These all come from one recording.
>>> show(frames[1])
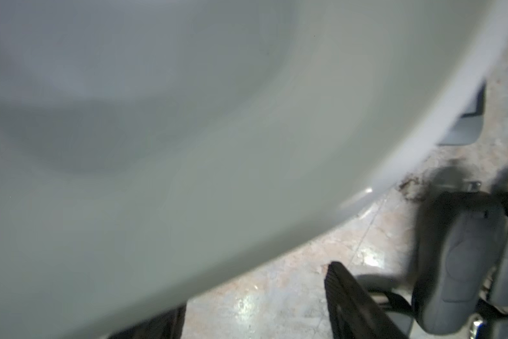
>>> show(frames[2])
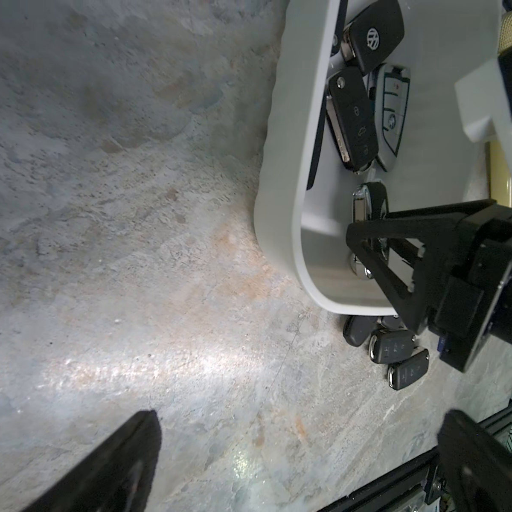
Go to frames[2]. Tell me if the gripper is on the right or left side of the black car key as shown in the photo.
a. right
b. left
b
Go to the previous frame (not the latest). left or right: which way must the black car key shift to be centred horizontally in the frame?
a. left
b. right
a
